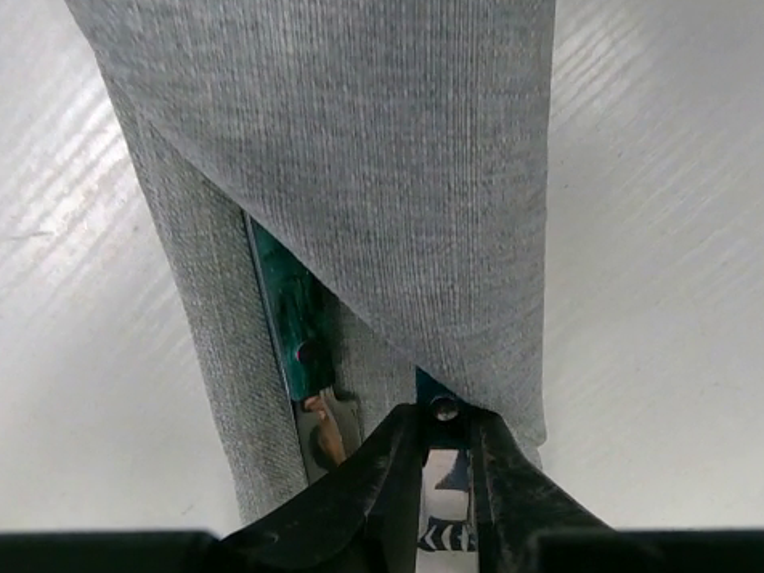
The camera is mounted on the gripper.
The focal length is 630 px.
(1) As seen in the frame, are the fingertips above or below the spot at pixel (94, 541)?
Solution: above
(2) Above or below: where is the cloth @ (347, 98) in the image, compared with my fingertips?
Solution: above
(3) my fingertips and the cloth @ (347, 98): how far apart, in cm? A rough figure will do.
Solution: about 7 cm
